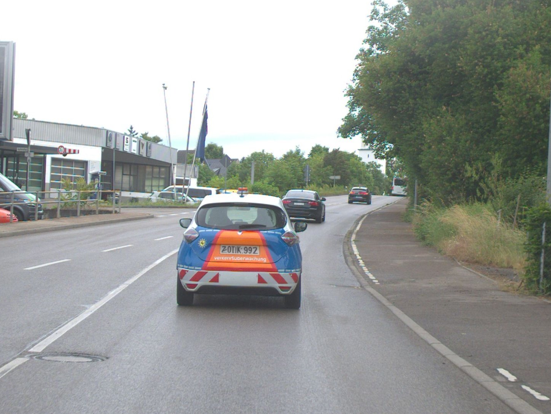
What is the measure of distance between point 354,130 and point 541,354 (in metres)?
59.9

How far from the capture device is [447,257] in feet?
99.6

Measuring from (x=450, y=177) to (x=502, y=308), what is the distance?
23.4 meters

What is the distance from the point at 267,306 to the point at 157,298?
1.64 m

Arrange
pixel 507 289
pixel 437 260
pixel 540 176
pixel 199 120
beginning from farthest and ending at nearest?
1. pixel 199 120
2. pixel 540 176
3. pixel 437 260
4. pixel 507 289

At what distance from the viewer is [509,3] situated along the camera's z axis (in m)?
42.6

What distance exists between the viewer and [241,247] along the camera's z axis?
55.5ft

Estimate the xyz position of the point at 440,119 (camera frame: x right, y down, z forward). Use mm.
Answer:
(5499, -2910, 43857)

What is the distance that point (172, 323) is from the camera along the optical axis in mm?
15112

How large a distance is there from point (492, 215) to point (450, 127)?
7148mm

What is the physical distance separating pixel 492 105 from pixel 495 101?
47 cm

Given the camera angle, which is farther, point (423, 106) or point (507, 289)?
point (423, 106)

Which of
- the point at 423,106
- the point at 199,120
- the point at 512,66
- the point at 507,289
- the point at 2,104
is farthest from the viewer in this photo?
the point at 199,120

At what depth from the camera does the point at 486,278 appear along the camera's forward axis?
2478 cm

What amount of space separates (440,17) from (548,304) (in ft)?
84.5

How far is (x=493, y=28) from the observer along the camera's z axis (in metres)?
41.3

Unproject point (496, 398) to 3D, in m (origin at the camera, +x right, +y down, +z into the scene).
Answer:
(1.70, 1.46, 10.15)

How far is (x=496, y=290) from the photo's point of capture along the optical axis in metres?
21.7

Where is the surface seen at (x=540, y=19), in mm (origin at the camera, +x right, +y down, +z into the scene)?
(8443, -5925, 42054)

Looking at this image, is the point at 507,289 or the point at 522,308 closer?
the point at 522,308

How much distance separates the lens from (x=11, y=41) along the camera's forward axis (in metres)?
37.8

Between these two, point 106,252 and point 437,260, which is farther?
point 437,260

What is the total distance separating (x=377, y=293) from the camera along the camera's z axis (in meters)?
20.9
